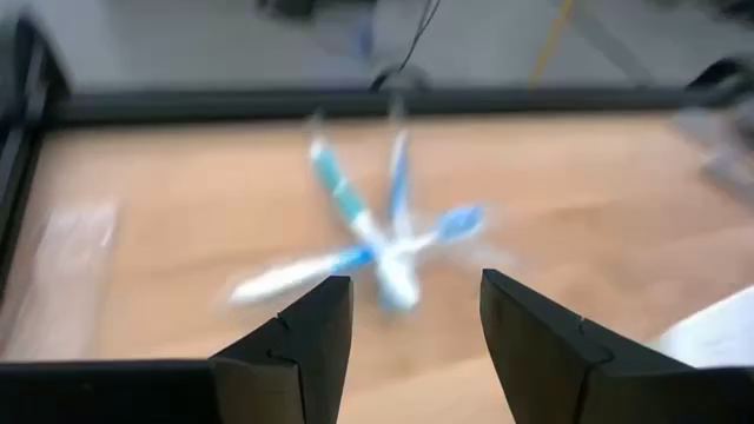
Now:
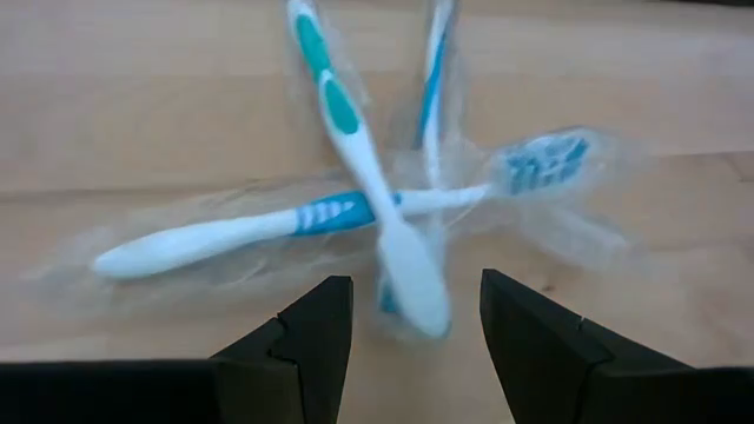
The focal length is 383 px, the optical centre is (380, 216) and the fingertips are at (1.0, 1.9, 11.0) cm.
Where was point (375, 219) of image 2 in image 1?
[373, 259]
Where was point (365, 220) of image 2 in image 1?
[367, 259]
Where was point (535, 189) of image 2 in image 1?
[457, 235]
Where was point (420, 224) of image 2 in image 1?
[400, 259]
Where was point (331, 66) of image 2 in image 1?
[342, 179]
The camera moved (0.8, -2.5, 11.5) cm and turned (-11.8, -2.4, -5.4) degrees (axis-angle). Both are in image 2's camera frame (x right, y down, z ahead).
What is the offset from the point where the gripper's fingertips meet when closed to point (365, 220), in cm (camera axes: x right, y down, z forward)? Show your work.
Same point in image 1: (367, 259)
Lens distortion: small
Corrected for the turn = (367, 259) rotated by (11.8, 2.4, 5.4) degrees = (383, 179)
Disparity in y = 179 - 220 = -41 px
Pixels from centre = 179 - 216 = -37 px
Depth = (focal length × move down - pixels from centre × move ahead) / disparity = (383 × (-2.5) - (-37) × 11.5) / (-41) = (-957.5 - (-425.5)) / (-41) = -532 / (-41) = 13.0 cm
Right of the camera = (x - centre x) × depth / focal length = (365 - 380) × 13.0 / 383 = -0.5 cm
Down from the camera = (y - centre y) × depth / focal length = (220 - 216) × 13.0 / 383 = 0.1 cm
Offset = (right, down, depth) - fingertips = (-0.5, 0.1, 13.0) - (1.0, 1.9, 11.0) = (-1.5, -1.8, 2.0) cm
Would closing now pinch that exact spot? no
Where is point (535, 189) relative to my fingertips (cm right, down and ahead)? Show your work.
Same point in image 1: (457, 235)
Lens distortion: small
Corrected for the turn = (457, 235) rotated by (11.8, 2.4, 5.4) degrees = (476, 164)
Disparity in x = 476 - 535 = -59 px
Pixels from centre = 476 - 380 = 96 px
Depth = (focal length × move right - pixels from centre × move ahead) / disparity = (383 × 0.8 - 96 × 11.5) / (-59) = (306.4 - 1104) / (-59) = -797.6 / (-59) = 13.5 cm
Right of the camera = (x - centre x) × depth / focal length = (535 - 380) × 13.5 / 383 = 5.5 cm
Down from the camera = (y - centre y) × depth / focal length = (189 - 216) × 13.5 / 383 = -1.0 cm
Offset = (right, down, depth) - fingertips = (5.5, -1.0, 13.5) - (1.0, 1.9, 11.0) = (4.5, -2.9, 2.5) cm
Would closing now pinch that exact spot? no
